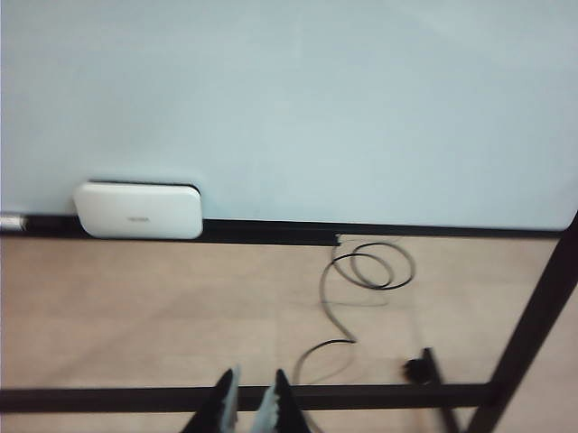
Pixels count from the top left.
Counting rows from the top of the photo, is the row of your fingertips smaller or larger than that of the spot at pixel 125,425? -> smaller
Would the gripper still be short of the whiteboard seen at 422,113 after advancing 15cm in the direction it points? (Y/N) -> Y
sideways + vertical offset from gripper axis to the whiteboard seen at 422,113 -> right by 12.9cm; down by 4.5cm
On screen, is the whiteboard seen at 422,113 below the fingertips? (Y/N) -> N
